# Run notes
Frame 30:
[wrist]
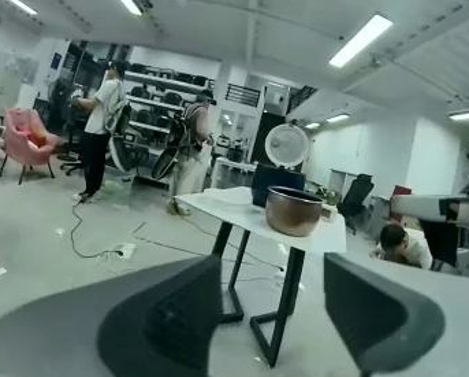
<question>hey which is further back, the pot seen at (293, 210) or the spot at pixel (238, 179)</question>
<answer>spot at pixel (238, 179)</answer>
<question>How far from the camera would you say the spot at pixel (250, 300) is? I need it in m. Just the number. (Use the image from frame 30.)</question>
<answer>1.37</answer>
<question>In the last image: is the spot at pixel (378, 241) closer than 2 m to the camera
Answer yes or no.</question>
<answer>No.</answer>
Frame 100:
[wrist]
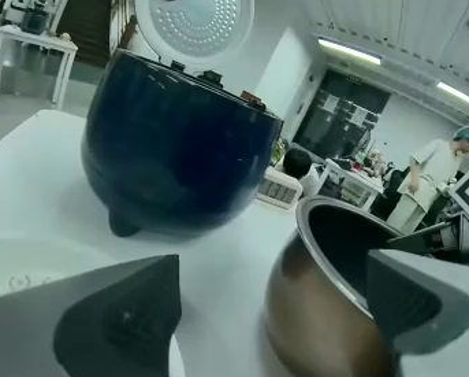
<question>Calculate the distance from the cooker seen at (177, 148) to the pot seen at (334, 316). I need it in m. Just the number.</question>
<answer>0.20</answer>
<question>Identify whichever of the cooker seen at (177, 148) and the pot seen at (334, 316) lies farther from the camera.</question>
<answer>cooker</answer>
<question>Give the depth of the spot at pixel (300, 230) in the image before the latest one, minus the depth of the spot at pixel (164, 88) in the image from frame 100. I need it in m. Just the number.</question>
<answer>0.51</answer>
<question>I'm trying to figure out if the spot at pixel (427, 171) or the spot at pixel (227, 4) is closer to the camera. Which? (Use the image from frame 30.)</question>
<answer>spot at pixel (227, 4)</answer>
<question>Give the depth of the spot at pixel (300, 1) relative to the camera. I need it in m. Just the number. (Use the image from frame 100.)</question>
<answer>2.49</answer>
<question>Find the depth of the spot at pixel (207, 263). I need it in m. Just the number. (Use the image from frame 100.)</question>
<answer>0.28</answer>
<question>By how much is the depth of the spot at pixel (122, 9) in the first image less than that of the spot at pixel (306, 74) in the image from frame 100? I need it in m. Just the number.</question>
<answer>1.46</answer>
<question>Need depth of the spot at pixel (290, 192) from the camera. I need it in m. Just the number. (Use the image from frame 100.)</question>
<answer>0.51</answer>
